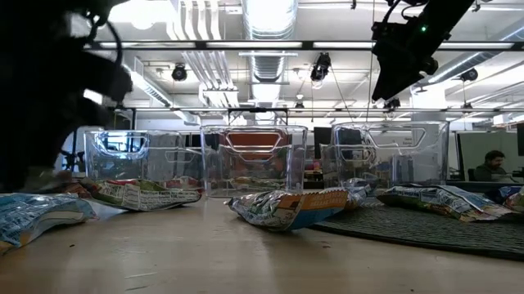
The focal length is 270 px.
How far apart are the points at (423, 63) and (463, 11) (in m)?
0.13
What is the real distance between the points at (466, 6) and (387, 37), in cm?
11.1
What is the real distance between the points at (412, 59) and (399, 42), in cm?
6.6
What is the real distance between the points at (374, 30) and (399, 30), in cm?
3.9
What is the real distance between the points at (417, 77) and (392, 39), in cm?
8.9
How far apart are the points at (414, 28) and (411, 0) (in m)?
0.04
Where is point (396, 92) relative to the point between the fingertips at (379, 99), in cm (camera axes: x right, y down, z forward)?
3.3, -1.2, -0.2
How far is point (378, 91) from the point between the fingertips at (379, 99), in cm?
3.6
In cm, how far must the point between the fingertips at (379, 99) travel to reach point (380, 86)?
4.5
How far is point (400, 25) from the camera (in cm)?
45.5
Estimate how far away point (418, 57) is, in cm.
44.1
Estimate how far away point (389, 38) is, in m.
0.47
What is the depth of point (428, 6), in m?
0.42
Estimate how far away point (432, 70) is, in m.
0.50
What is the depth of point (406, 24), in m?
0.45
